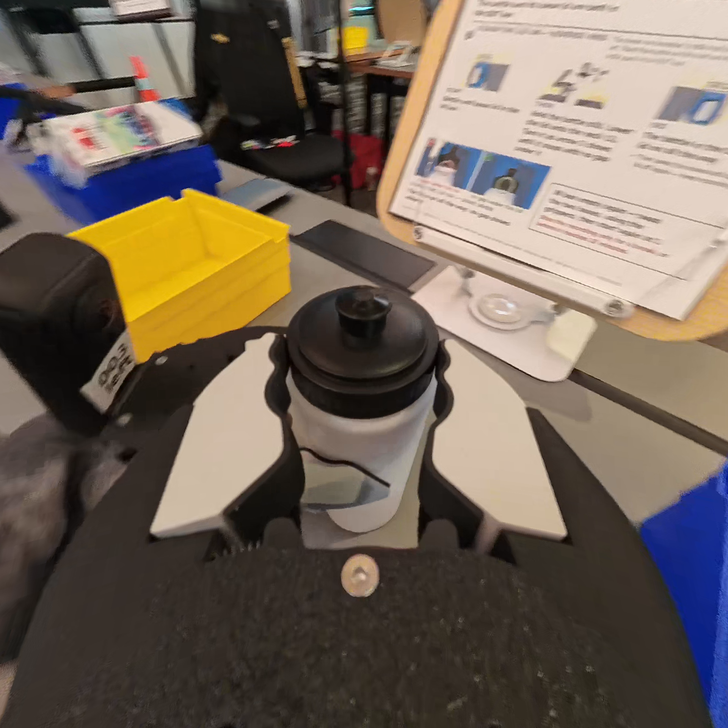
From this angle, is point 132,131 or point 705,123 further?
point 132,131

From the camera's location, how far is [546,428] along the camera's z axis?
3.23 inches

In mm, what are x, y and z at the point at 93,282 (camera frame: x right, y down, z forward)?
(-107, -32, 120)

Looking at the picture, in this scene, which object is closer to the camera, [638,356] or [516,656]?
[516,656]

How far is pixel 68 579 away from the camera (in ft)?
0.169

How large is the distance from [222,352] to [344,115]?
1.031 m

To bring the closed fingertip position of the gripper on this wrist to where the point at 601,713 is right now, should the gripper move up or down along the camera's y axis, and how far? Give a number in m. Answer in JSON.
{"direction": "down", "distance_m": 0.053}

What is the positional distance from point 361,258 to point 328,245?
7.6 centimetres

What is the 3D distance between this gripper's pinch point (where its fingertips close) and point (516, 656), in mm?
115

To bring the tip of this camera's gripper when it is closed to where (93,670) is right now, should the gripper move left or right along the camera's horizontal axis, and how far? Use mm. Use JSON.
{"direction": "left", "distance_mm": 35}

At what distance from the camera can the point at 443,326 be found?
0.423m

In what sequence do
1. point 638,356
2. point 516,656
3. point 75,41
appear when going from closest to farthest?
point 516,656 < point 638,356 < point 75,41

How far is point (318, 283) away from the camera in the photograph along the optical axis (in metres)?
0.488

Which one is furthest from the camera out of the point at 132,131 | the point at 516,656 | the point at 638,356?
the point at 132,131

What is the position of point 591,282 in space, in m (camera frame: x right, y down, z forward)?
(0.199, -0.071, 0.267)

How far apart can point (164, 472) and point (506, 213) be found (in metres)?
0.334

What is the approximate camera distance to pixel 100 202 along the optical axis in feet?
1.803

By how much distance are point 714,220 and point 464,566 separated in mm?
331

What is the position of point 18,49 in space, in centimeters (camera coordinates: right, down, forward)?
(-286.9, -260.8, 253.2)

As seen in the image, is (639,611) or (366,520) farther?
(366,520)

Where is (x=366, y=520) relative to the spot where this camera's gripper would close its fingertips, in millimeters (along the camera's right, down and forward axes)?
(2, 130, 91)

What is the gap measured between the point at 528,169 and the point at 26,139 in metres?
1.402

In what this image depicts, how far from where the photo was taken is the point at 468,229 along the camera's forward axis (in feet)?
1.020

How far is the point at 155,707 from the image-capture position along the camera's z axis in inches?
1.46

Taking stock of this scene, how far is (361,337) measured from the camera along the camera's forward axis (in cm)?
11.7

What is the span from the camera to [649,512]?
0.274 m
